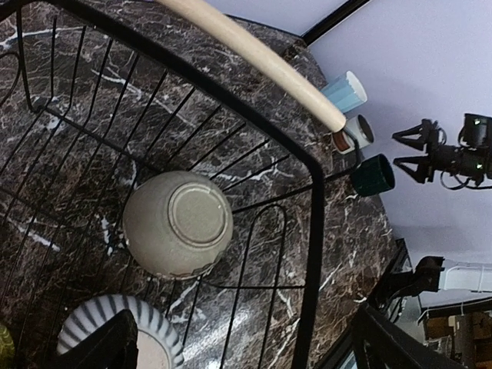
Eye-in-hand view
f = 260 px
**Question:** 100 millimetres forward along the gripper axis — would that still leave it short of the striped plate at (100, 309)?
**Answer:** no

**Question:** how far left or right do the fingers have to go to be in line with the striped plate
(Unit: mm)
**Answer:** 100 millimetres left

